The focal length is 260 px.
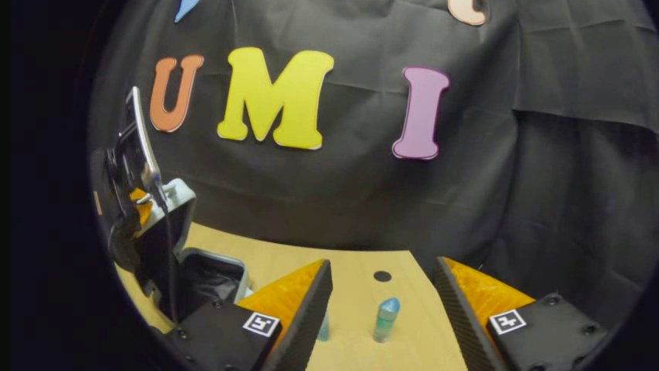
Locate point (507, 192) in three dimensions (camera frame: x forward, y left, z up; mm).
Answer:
(833, -696, -38)

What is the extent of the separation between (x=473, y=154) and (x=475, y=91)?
256mm

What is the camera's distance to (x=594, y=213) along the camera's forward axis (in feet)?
1.58

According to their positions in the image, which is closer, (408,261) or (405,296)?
(405,296)

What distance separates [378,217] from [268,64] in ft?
2.17

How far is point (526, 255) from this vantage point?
734 mm

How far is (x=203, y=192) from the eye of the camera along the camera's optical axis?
0.80m

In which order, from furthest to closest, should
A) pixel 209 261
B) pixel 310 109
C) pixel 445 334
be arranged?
pixel 310 109 > pixel 209 261 > pixel 445 334

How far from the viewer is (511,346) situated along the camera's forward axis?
0.156 feet

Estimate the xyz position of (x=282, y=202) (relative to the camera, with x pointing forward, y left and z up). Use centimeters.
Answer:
(80.2, 15.1, -6.2)

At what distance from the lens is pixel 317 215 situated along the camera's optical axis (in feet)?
2.67

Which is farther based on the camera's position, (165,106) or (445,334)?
(165,106)

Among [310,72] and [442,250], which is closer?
[310,72]

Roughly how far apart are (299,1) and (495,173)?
100.7 cm

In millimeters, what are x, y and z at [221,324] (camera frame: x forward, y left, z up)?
(74, 43, -58)

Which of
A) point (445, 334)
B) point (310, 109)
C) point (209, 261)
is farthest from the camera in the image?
point (310, 109)

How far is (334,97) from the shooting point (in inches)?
27.86

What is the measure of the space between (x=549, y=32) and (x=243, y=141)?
4.040 feet

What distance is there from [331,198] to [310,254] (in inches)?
8.92

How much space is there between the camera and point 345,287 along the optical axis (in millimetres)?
661

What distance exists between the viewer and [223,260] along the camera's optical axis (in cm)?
58.0

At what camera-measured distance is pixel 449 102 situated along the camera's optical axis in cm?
71.5

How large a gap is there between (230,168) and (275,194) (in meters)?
0.17
